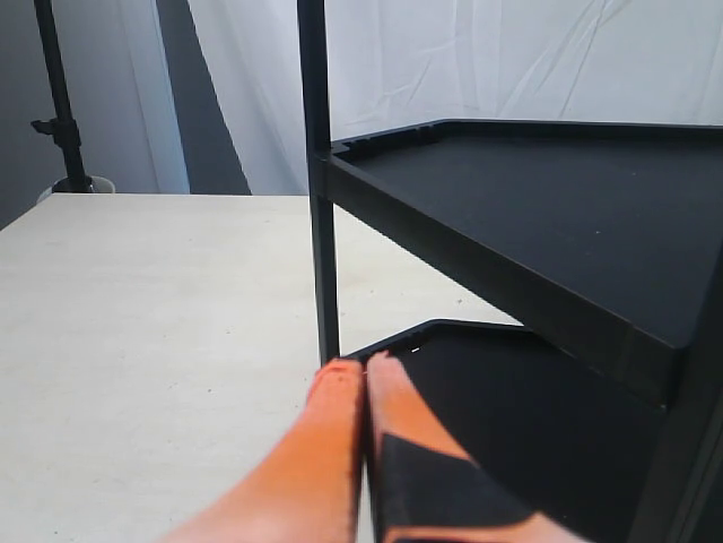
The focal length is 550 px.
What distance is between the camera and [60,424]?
15.41 inches

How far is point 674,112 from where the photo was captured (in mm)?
853

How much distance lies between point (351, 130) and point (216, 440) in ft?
2.00

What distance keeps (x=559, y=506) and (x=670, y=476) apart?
16.4cm

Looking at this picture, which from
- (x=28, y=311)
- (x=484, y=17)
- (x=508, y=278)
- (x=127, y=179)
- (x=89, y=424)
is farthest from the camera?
(x=127, y=179)

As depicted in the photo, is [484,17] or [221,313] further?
[484,17]

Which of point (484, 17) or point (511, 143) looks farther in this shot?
point (484, 17)

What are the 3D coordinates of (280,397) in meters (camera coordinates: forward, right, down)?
(0.423, -0.060, 0.115)

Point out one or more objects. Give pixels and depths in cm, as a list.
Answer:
- rack (520,203): 27.4 cm
- black stand (59,102): 78.0 cm

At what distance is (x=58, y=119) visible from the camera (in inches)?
31.16

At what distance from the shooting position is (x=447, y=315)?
52.7 centimetres

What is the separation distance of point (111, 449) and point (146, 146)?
2.550 ft

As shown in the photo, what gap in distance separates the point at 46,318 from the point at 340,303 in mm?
265

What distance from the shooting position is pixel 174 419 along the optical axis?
0.40 metres

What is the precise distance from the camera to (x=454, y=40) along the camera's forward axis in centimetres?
84.5

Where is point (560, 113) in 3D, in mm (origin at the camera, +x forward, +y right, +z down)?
(871, 314, -206)

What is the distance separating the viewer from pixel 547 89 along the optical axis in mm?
858

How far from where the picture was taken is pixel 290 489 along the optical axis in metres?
0.07
